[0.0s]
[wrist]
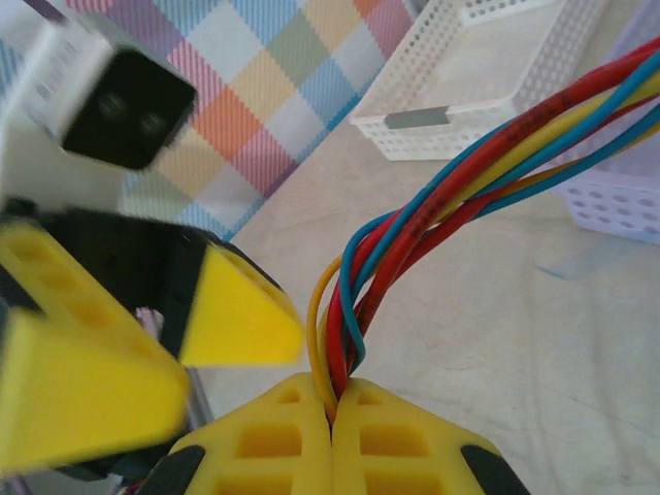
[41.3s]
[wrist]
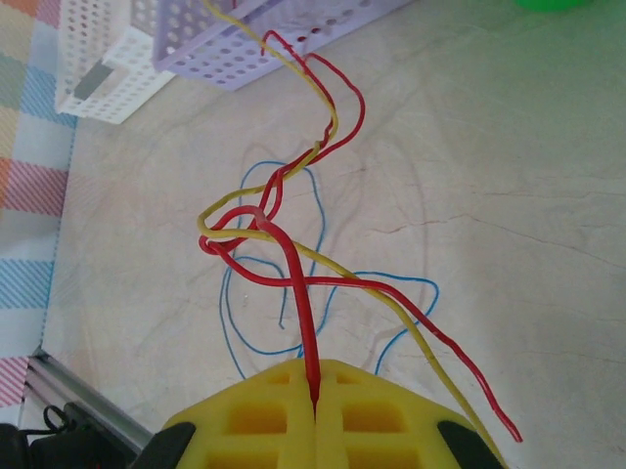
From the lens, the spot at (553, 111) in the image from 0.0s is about 75 millimetres away.
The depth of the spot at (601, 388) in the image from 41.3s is 181 millimetres.
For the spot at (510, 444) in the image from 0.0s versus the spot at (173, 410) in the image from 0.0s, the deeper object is the spot at (510, 444) in the image from 0.0s.
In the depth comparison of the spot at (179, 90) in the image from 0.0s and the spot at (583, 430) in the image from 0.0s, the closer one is the spot at (179, 90) in the image from 0.0s.
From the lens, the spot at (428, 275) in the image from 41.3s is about 242 millimetres away.
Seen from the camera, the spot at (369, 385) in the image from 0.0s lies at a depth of 86 millimetres.
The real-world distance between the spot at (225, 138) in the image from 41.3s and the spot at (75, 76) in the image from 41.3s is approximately 307 millimetres.
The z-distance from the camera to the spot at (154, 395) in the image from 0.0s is 90 millimetres.
